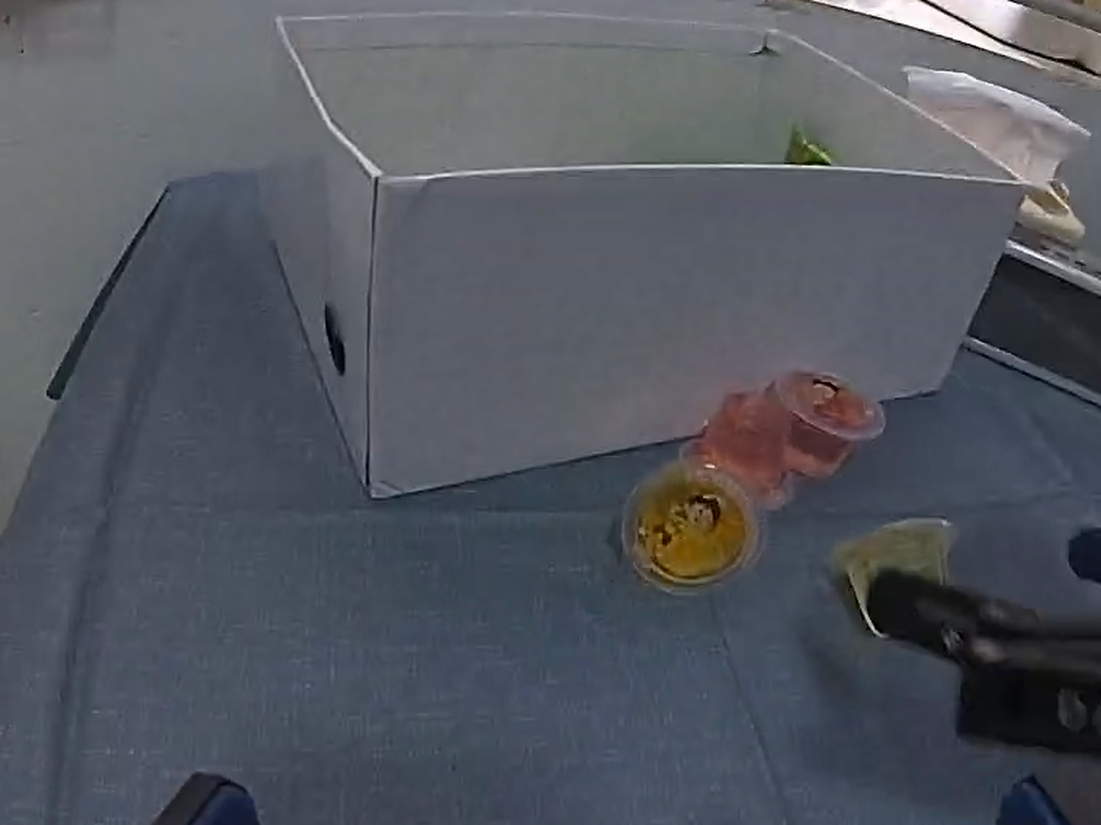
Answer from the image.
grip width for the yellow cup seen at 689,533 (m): 0.044
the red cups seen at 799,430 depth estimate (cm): 34.2
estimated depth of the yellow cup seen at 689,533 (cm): 29.5
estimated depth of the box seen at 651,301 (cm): 30.0
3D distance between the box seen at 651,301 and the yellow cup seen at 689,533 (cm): 8.1
